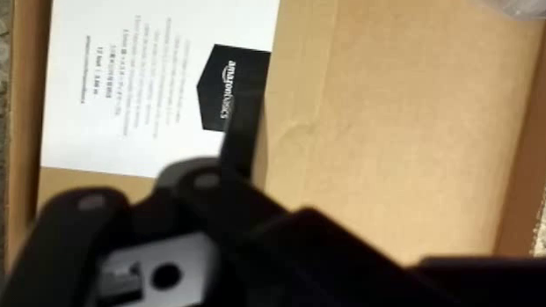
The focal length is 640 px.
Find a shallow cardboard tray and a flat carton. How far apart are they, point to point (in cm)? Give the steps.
Shallow cardboard tray: pixel (420, 153), depth ~ 43.7 cm
Flat carton: pixel (180, 47), depth ~ 38.0 cm
Difference in the image plane ~ 16.6 cm
Depth difference = 43.7 - 38.0 = 5.7 cm
Straight-line distance = sqrt(difference in the image plane**2 + depth difference**2) = sqrt(16.6**2 + 5.7**2) = 17.6 cm
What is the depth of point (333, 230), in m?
0.095
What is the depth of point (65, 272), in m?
0.091
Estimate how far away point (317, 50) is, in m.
0.390
